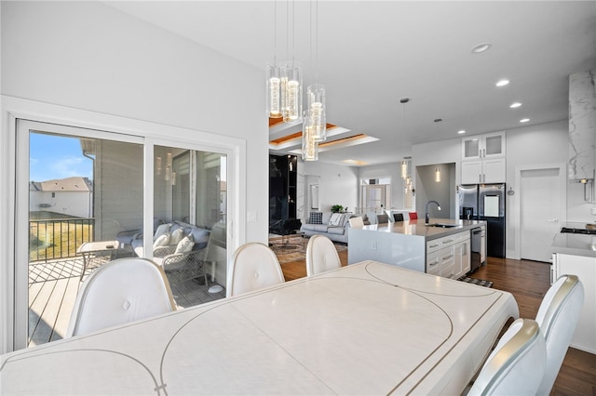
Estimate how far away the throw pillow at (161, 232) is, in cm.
236.8
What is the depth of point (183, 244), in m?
2.587
